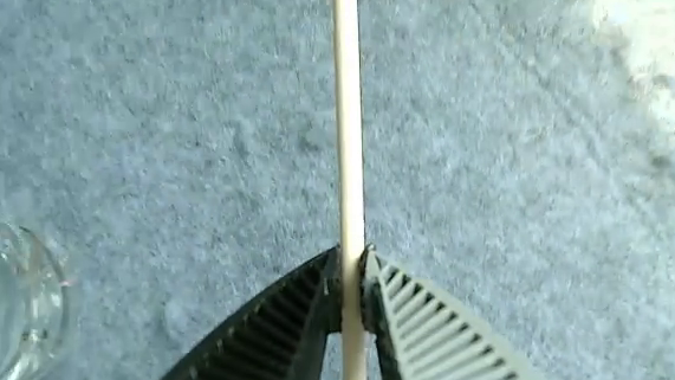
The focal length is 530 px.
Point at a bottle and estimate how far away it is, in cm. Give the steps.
Position in the image: (38, 319)
Endpoints: (37, 237), (37, 379)
Apparent span = 379 - 237 = 142 px
Real span ~ 5.4 cm
Distance = focal length * real span / apparent span = 530 * 5.4 / 142 = 20.2 cm
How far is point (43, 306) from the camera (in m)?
0.187
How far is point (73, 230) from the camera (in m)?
0.219
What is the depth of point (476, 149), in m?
0.217
